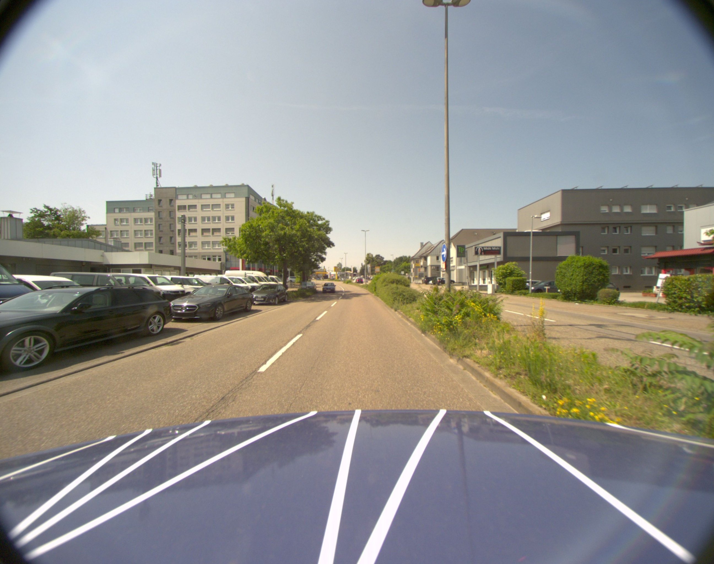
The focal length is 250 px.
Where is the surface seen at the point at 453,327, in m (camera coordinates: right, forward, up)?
(1.94, 5.09, -0.87)

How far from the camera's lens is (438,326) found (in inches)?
250

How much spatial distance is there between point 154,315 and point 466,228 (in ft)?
195

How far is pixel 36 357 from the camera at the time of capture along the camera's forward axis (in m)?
4.68

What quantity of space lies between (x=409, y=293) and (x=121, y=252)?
28.2 meters

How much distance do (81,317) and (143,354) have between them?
56.1 inches

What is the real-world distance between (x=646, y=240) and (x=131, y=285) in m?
55.9

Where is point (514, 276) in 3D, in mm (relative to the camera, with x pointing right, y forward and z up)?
(14680, 23499, 799)

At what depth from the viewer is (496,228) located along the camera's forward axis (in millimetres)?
56570

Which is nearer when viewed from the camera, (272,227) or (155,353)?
(155,353)

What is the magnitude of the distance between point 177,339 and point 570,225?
4507 centimetres

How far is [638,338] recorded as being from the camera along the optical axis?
7.31m

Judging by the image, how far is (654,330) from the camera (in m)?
8.70

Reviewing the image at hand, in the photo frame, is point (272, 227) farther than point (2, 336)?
Yes

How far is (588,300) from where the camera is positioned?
15.5 metres

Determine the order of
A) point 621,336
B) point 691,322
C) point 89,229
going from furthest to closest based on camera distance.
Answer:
point 89,229 > point 691,322 > point 621,336

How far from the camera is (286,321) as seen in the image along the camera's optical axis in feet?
35.5

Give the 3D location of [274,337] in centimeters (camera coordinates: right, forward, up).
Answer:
(-263, 784, -164)

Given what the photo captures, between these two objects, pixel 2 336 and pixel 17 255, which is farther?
pixel 17 255

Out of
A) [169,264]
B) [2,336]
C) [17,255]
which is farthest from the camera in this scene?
[169,264]

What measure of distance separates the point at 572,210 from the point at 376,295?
31390 millimetres

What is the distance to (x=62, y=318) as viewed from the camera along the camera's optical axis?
5.24 metres

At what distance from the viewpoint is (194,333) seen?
8.64m
